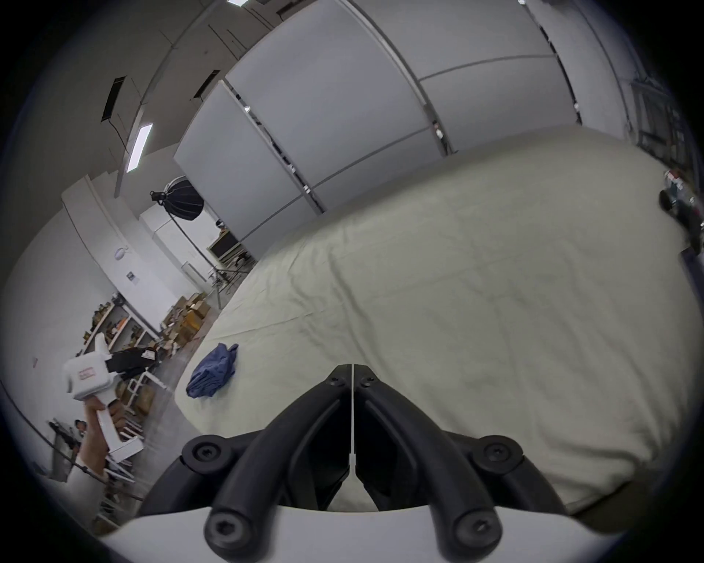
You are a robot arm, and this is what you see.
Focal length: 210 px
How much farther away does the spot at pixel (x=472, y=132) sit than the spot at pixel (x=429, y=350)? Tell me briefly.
0.684 m more distance.

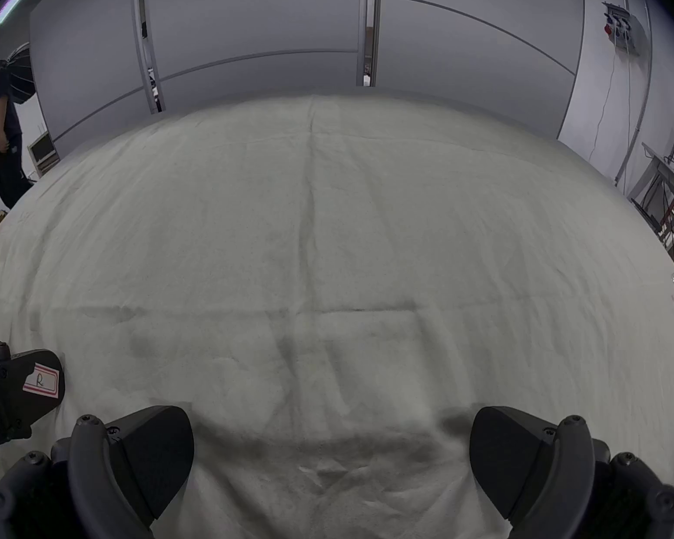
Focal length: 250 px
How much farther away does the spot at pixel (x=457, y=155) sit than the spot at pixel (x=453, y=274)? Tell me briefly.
0.111 m more distance.

